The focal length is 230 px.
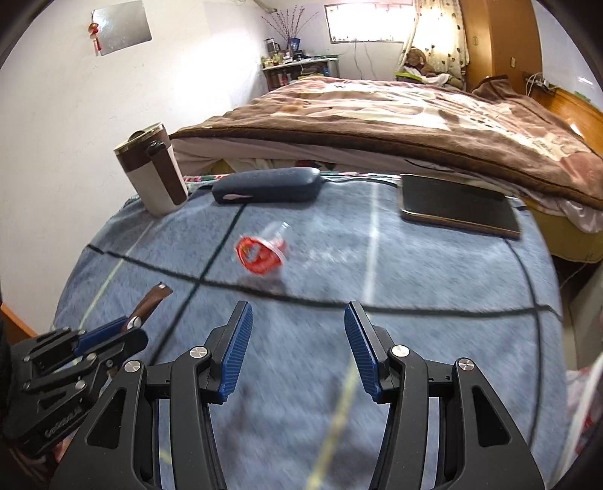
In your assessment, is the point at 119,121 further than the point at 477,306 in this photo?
Yes

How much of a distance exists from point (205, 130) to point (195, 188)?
1.206 ft

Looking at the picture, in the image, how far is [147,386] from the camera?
0.059 metres

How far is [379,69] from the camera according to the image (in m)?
1.817

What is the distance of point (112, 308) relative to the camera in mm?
206

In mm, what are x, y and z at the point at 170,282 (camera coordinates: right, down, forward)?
(-132, 34, 220)

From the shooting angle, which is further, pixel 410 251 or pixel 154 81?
pixel 154 81

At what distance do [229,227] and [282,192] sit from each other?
0.244 ft

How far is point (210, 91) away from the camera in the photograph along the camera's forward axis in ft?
4.589

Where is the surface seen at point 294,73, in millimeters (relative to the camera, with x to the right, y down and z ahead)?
(-15, -1866, 1932)

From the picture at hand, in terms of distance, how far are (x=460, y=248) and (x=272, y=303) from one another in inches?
7.06

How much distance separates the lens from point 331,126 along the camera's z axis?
0.539m

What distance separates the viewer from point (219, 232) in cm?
26.1

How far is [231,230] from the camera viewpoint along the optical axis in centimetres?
25.9

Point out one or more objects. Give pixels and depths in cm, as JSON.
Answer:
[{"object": "red lid", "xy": [262, 251], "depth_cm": 19.1}, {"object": "brown-and-cream mug", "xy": [155, 173], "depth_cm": 26.4}, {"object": "dark case", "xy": [268, 185], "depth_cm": 27.0}, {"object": "brown blanket", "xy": [396, 109], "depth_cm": 71.1}, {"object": "flat dark tablet", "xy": [456, 205], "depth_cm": 21.1}]

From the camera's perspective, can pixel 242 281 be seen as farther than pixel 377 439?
Yes

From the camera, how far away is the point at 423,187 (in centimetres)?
23.7
